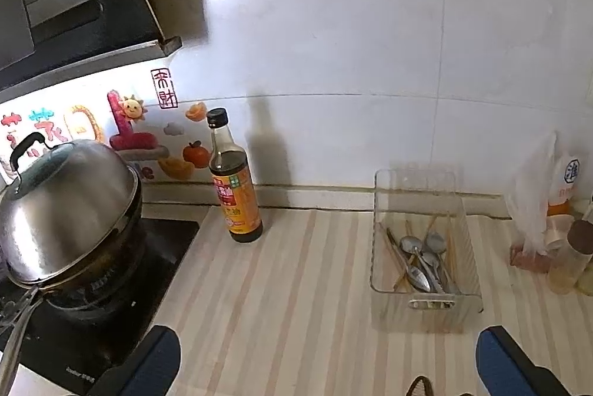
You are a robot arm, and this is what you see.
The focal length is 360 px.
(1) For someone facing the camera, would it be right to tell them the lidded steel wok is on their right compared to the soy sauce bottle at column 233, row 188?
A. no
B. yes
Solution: B
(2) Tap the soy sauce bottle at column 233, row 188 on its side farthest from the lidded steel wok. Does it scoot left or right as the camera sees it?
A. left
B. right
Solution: A
